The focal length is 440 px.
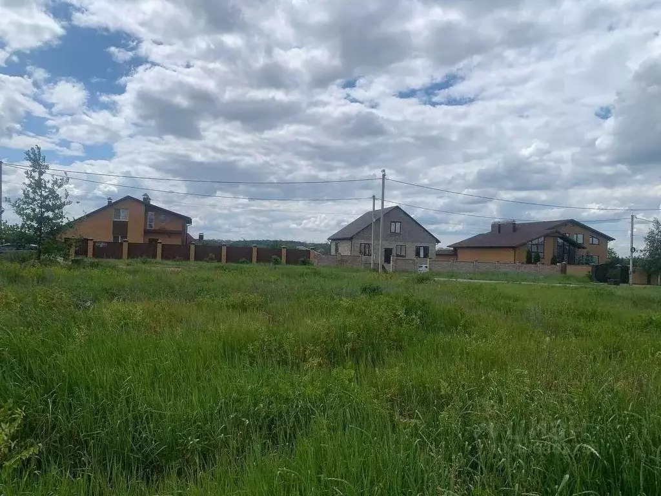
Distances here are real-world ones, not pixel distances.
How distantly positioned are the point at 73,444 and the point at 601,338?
26.2 feet

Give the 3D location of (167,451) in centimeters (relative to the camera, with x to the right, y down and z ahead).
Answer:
(-134, 167, 363)

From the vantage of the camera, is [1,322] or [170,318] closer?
[1,322]

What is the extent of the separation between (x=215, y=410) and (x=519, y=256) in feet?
180

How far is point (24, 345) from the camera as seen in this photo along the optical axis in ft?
17.1

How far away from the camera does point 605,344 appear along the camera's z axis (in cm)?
725

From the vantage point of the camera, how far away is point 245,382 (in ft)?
14.5

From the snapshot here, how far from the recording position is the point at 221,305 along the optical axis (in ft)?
31.8

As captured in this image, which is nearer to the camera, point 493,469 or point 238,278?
point 493,469

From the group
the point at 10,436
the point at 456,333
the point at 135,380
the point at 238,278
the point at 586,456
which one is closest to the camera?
the point at 586,456

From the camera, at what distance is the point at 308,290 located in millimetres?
12867

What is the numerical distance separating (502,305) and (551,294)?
6594 millimetres

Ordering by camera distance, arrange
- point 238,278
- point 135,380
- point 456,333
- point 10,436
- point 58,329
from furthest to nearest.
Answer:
point 238,278
point 456,333
point 58,329
point 135,380
point 10,436

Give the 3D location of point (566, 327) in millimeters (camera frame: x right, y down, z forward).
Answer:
(4666, 1577, 8695)

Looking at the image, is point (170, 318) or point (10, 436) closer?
point (10, 436)

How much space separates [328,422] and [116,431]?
1818 millimetres

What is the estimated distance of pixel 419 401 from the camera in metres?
4.40

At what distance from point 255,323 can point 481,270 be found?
39.3m

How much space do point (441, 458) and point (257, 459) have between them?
4.28 feet

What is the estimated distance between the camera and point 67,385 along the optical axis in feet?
14.4

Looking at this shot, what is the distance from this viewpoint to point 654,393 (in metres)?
4.09

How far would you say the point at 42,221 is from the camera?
19.5 metres

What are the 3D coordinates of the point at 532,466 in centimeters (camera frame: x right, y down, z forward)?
(126, 136, 273)
